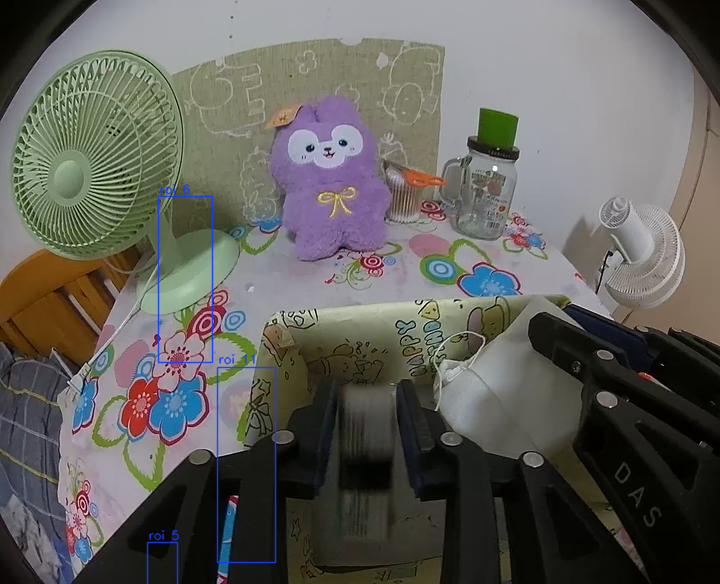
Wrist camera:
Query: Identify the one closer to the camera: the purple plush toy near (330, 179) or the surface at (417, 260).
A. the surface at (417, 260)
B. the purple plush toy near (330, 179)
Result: B
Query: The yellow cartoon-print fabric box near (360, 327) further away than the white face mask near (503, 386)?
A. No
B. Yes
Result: B
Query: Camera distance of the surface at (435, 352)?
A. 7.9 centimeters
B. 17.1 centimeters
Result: B
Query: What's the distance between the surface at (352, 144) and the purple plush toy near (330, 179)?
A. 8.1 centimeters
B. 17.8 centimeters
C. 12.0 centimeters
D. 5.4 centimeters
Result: D
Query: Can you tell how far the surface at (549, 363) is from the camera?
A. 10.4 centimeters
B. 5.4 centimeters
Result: A
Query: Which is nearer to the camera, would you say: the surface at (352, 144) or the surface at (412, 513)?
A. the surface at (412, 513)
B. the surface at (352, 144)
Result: A
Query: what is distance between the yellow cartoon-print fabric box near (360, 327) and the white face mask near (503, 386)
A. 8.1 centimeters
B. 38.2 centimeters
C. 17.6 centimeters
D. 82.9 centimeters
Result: A
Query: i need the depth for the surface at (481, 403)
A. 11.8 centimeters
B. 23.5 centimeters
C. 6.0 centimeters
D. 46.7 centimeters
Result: A
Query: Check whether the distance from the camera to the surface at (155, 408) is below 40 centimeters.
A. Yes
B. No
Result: A
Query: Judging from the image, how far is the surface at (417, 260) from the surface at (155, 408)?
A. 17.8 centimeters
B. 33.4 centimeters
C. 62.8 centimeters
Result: B
